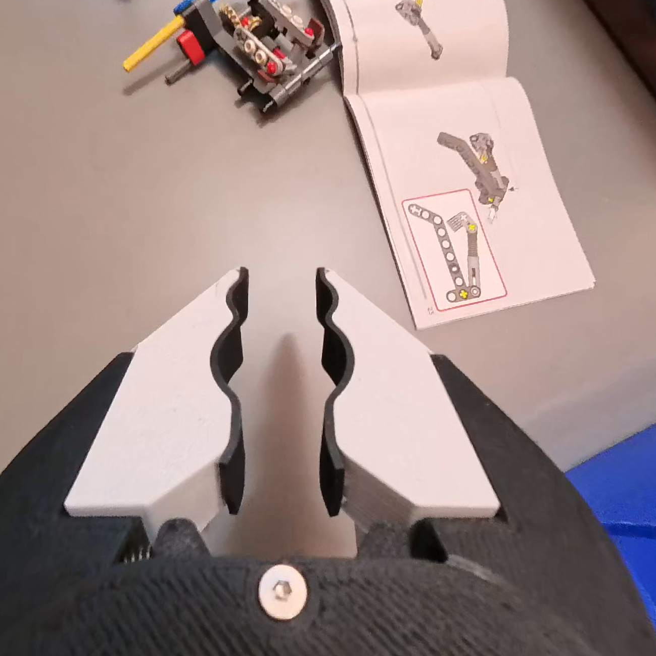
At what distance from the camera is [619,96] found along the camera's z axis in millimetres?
267

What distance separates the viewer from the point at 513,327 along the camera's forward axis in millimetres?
217

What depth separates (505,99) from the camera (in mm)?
241

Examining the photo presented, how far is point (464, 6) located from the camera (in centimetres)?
23.3

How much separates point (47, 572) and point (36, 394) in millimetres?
137

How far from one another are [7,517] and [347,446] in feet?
0.179

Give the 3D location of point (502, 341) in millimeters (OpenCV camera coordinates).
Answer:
(84, 5, 214)

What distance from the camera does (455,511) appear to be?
2.64 inches

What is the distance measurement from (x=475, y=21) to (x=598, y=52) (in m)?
0.093

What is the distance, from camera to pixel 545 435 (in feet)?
0.685

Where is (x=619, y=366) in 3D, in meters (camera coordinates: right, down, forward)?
(0.144, 0.018, 0.226)

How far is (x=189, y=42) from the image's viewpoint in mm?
193

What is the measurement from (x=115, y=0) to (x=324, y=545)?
296 mm

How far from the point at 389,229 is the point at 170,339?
0.479ft

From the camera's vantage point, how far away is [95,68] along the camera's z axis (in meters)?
0.193

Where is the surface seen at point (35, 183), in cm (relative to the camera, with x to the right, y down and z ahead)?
(-14.0, -7.0, 17.5)

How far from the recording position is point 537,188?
23.7 cm
